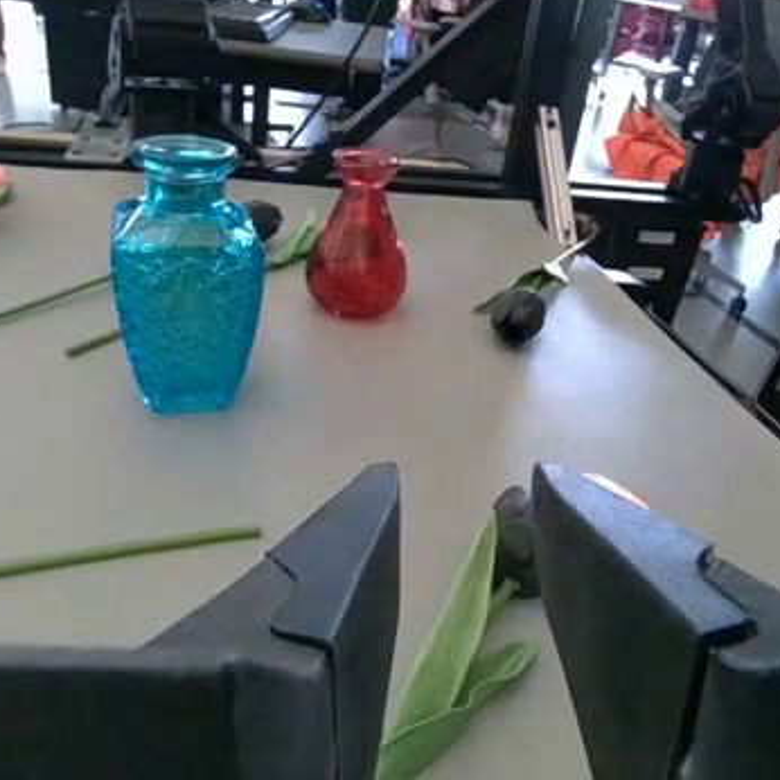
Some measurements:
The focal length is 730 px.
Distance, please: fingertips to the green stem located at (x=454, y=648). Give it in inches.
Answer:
6 inches in a straight line.
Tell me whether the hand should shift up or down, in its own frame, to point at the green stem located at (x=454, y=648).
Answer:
Shift down.
